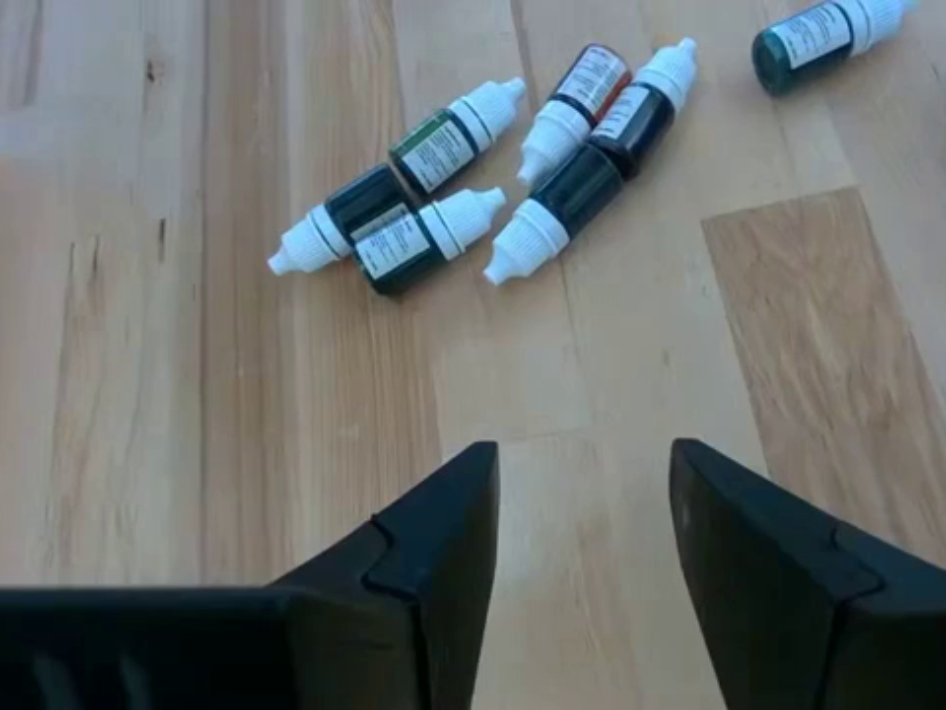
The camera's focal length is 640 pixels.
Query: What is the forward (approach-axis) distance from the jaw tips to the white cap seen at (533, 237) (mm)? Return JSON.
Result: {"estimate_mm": 89}
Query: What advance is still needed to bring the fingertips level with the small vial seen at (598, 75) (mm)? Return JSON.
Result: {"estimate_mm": 114}
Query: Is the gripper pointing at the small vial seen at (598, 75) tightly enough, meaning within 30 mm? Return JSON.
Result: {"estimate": false}
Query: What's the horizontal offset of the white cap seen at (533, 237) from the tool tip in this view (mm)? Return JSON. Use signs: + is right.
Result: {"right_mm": -10}
